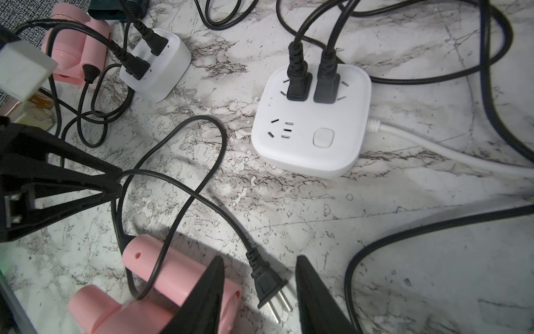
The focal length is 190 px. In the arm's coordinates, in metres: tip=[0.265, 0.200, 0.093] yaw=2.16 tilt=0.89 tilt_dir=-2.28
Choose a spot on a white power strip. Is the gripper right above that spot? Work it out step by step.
White power strip: pixel (308, 136)
Where the gripper would land: (290, 257)
Offset right in the picture ≈ 0.028 m
Offset up in the picture ≈ 0.092 m
Picture right, in the arm's axes = (cos(yaw), sin(yaw)) = (cos(2.16), sin(2.16)) = (-0.556, 0.831)
Picture up, in the arm's axes = (-sin(yaw), cos(yaw)) = (-0.831, -0.556)
Move = offset right * picture right + offset up * picture up = 0.028 * (-0.556, 0.831) + 0.092 * (-0.831, -0.556) = (-0.092, -0.028) m
New position = tip + move = (0.265, 0.200) + (-0.092, -0.028) = (0.173, 0.172) m
Distance to move = sqrt((-0.092)^2 + (-0.028)^2) = 0.096 m
Lined up (within 0.02 m)? 0.096 >= 0.02, so no
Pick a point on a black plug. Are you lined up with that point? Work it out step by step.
Black plug: pixel (325, 95)
Where the gripper would land: (290, 257)
Offset right in the picture ≈ 0.046 m
Offset up in the picture ≈ 0.121 m
Picture right, in the arm's axes = (cos(yaw), sin(yaw)) = (cos(2.16), sin(2.16)) = (-0.556, 0.831)
Picture up, in the arm's axes = (-sin(yaw), cos(yaw)) = (-0.831, -0.556)
Move = offset right * picture right + offset up * picture up = 0.046 * (-0.556, 0.831) + 0.121 * (-0.831, -0.556) = (-0.126, -0.029) m
New position = tip + move = (0.265, 0.200) + (-0.126, -0.029) = (0.139, 0.171) m
Distance to move = sqrt((-0.126)^2 + (-0.029)^2) = 0.129 m
Lined up (within 0.02 m)? 0.129 >= 0.02, so no
